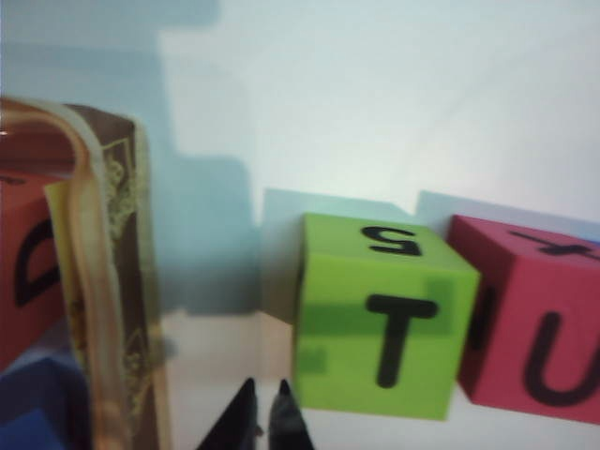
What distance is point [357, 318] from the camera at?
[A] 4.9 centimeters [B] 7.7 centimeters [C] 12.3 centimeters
C
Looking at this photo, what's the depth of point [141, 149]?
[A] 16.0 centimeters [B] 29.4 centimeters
A
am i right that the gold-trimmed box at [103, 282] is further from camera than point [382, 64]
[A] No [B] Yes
A
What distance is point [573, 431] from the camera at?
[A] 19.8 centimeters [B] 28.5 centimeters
A
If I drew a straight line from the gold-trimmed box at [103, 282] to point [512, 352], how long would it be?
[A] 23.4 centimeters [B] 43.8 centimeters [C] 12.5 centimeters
C
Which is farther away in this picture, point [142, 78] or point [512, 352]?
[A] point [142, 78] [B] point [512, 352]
A
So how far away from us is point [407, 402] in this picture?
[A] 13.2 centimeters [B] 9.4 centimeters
A
